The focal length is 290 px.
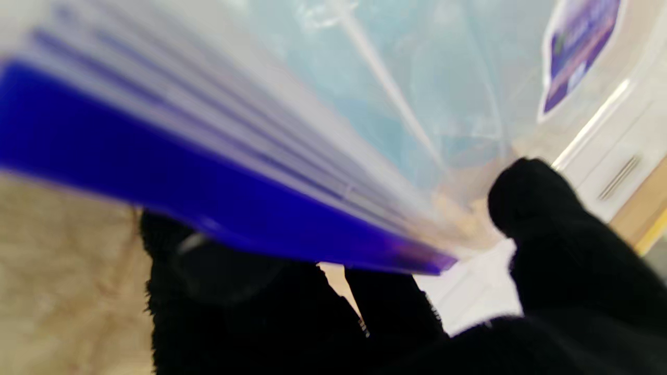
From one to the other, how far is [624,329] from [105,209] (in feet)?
0.46

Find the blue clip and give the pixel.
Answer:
(156, 171)

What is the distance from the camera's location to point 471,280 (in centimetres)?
36.7

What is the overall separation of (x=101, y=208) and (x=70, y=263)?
2.6 cm

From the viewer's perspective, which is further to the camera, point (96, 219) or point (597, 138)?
point (597, 138)

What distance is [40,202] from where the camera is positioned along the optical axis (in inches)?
3.34

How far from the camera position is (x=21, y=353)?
0.11 m

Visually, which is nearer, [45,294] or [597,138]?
[45,294]

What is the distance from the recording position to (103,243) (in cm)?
10.4

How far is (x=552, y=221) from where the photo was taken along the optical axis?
0.220 ft

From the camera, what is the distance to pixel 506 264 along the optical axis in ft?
1.19

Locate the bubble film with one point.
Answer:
(334, 67)

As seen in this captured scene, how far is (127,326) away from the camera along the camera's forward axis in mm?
134

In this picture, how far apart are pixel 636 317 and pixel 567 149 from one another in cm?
45.1

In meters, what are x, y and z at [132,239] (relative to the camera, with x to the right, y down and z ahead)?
(-0.078, 0.021, 0.110)

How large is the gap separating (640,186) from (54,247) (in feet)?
1.76

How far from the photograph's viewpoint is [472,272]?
14.56 inches

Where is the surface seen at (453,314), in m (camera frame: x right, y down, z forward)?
(0.151, 0.161, 0.356)

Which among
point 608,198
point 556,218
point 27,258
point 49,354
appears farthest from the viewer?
point 608,198
